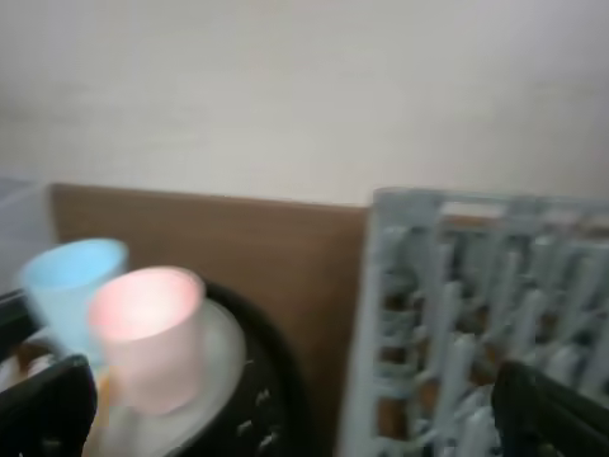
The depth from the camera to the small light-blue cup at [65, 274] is 347 mm.
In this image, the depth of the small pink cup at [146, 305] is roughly 315 mm.
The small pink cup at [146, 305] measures 64 mm across.
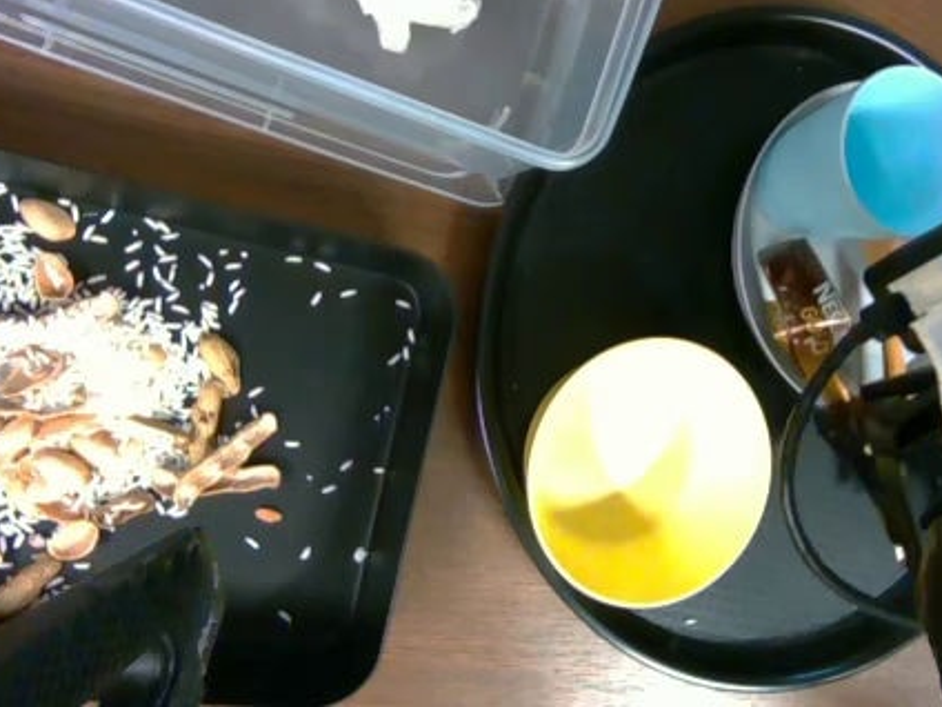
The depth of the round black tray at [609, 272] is 365 mm.
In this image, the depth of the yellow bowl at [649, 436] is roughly 369 mm.
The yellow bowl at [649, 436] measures 114 mm across.
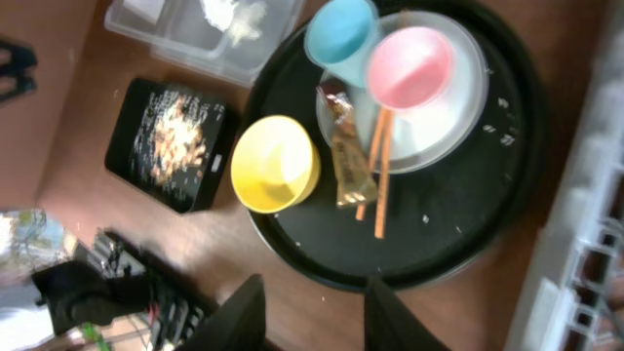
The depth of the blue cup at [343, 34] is 350 mm.
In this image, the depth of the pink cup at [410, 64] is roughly 284 mm.
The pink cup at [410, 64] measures 73 mm across.
